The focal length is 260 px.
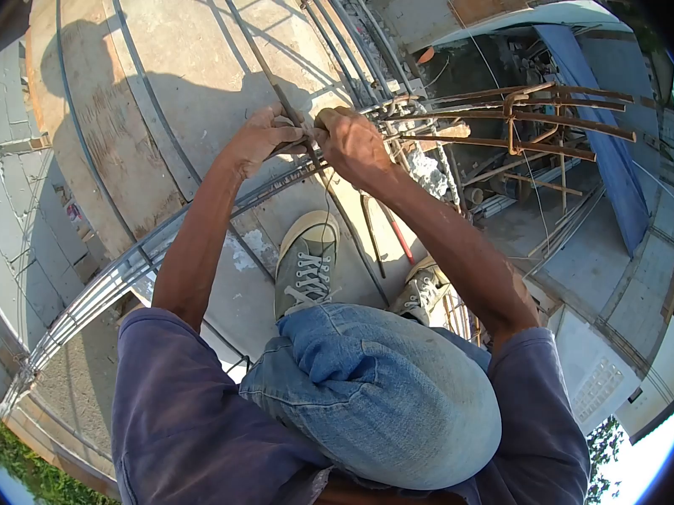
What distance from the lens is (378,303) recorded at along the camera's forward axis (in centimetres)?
55.5

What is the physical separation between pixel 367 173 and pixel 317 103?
20.7 centimetres

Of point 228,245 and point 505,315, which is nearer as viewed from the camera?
point 505,315

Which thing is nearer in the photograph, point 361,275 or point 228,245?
point 228,245

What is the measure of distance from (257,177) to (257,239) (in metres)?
0.11

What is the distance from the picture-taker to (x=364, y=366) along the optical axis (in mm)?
169

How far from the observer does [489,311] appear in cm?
24.2

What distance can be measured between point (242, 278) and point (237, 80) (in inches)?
14.67

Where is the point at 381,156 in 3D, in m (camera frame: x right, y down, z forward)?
(0.053, -0.112, 0.288)

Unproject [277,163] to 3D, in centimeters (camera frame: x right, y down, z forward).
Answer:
(-10.3, -15.5, 42.5)

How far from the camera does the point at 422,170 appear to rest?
492 mm

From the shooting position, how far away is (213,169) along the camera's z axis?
285mm

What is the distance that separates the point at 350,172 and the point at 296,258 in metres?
0.20

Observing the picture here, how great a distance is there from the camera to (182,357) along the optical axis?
0.646 feet

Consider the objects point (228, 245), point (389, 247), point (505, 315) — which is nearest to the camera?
point (505, 315)

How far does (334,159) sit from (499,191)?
20.143ft

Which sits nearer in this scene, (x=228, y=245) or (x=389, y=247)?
(x=228, y=245)

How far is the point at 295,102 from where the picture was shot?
38.1cm

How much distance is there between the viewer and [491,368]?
0.22 meters

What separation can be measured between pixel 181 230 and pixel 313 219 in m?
0.22

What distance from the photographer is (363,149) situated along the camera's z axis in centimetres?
28.1

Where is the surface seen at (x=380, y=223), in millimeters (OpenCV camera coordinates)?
(86, -57, 500)

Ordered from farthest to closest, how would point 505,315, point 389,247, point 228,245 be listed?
point 389,247 > point 228,245 > point 505,315
